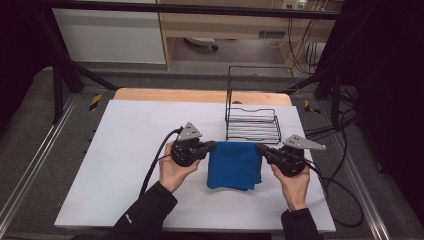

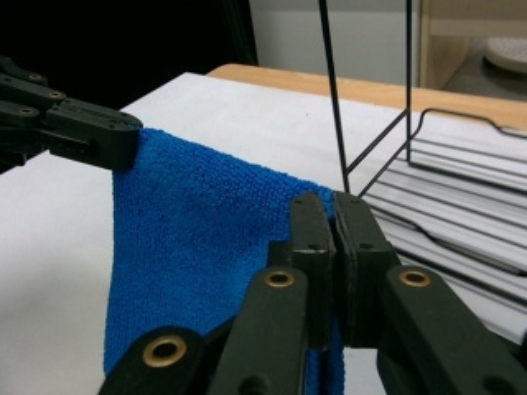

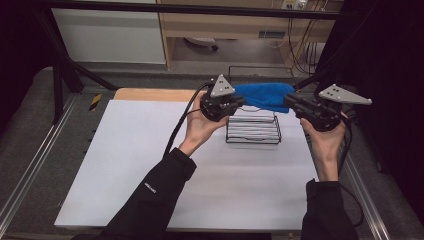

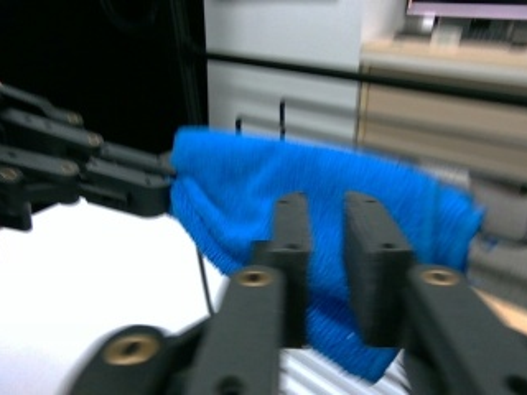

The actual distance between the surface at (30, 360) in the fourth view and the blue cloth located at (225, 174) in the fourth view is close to 37.1 cm.
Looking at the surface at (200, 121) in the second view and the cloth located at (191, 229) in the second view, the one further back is the surface at (200, 121) in the second view.
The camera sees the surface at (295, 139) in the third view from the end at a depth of 43.3 cm.
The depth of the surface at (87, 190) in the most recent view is 17.7 cm.
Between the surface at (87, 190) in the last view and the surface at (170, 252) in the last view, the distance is 38.3 cm.
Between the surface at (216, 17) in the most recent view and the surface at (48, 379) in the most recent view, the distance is 169.2 cm.
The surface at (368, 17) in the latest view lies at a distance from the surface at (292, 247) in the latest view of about 147.9 cm.
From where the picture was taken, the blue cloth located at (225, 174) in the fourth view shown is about 18.0 cm away.
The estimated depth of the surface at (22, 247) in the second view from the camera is 39.7 cm.
